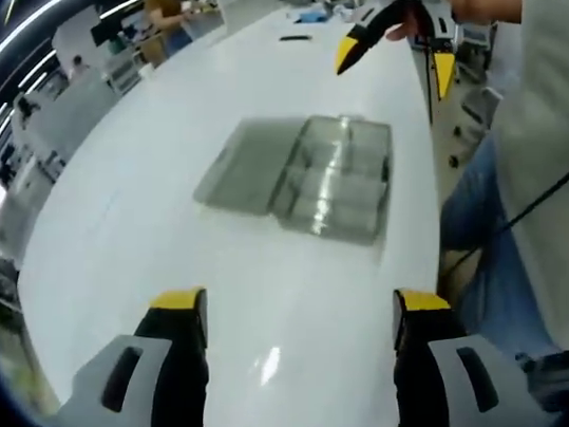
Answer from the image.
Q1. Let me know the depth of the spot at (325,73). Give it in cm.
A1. 44.2

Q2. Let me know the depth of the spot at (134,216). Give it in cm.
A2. 33.8

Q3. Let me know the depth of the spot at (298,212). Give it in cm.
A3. 27.8

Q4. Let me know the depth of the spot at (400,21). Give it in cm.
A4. 17.3

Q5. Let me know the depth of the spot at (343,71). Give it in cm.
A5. 20.7

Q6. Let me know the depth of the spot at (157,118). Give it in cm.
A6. 49.9

